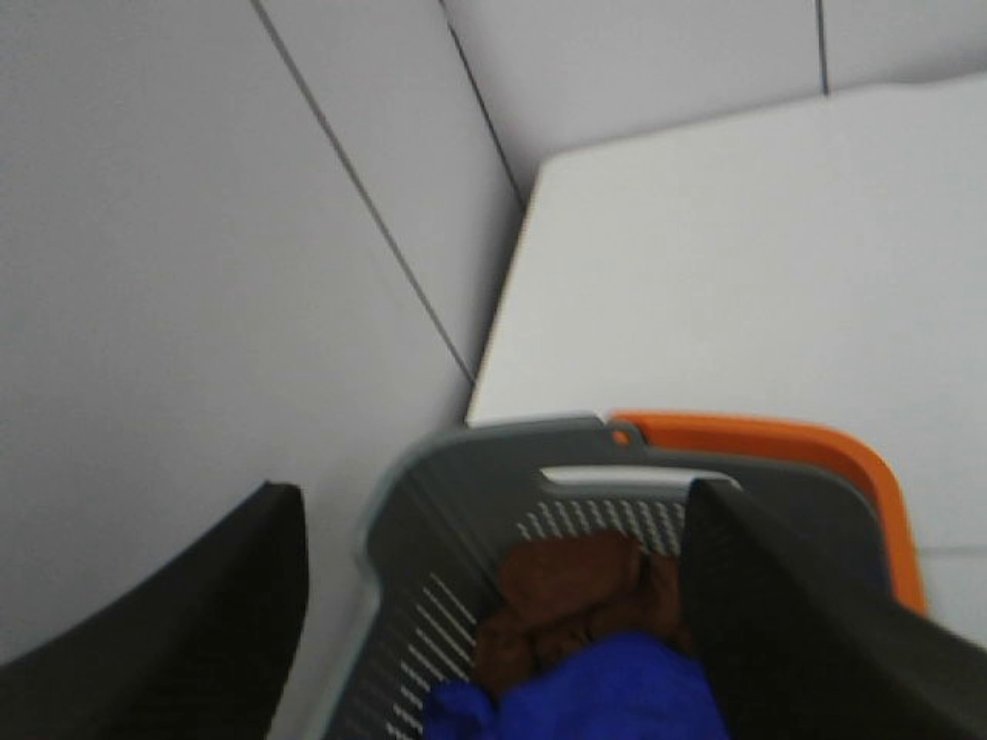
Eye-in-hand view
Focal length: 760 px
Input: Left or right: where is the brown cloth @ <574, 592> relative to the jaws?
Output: Right
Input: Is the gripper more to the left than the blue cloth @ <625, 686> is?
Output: Yes
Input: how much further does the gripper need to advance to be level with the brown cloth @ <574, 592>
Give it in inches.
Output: 10.7 inches
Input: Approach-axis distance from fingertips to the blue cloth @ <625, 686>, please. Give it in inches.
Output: 8.9 inches
